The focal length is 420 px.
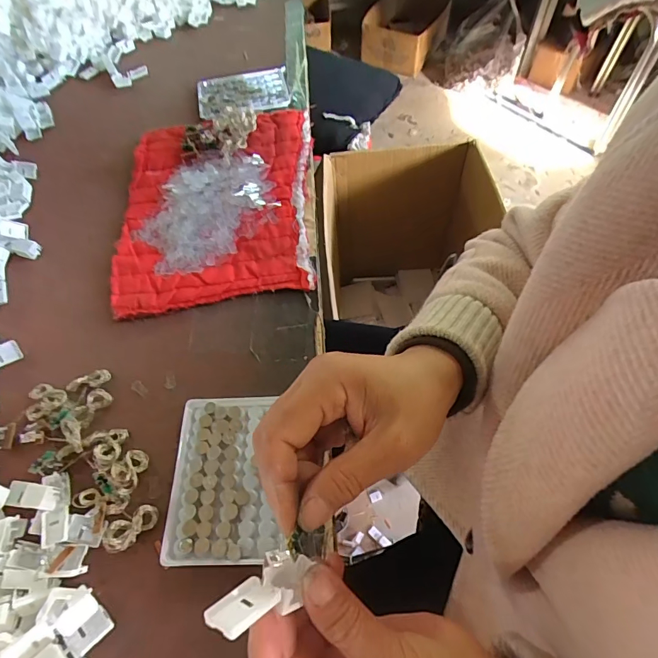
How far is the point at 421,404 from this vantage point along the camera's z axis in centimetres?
21.5

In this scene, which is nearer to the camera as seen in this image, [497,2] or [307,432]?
[307,432]

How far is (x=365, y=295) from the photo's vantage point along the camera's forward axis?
1168mm

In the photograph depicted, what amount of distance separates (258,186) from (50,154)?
1.096 feet

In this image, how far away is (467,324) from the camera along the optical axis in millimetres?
270

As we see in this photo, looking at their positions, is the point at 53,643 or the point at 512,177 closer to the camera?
the point at 53,643

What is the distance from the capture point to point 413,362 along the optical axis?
0.787 ft

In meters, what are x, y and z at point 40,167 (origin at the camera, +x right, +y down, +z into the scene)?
(-0.396, -0.221, 0.574)

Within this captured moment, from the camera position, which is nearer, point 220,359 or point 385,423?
point 385,423

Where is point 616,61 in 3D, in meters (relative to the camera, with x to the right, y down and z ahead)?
(1.108, -1.030, 1.614)

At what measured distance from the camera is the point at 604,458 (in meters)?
0.181

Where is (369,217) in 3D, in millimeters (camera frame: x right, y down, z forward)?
(98, -275, 1031)

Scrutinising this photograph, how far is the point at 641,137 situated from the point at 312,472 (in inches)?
8.89

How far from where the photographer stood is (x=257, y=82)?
0.634 metres

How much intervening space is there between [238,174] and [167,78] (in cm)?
32.7

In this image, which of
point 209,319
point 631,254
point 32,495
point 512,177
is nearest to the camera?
point 631,254

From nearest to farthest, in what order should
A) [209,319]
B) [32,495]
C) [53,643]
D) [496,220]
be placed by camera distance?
[53,643]
[32,495]
[209,319]
[496,220]

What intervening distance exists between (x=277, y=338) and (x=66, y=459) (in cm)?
20.5

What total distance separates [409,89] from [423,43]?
21.6 centimetres

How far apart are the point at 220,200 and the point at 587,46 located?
1.530 metres

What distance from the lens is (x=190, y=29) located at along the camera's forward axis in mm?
769

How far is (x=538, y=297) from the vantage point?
0.754 feet

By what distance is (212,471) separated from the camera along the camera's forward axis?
13.46 inches
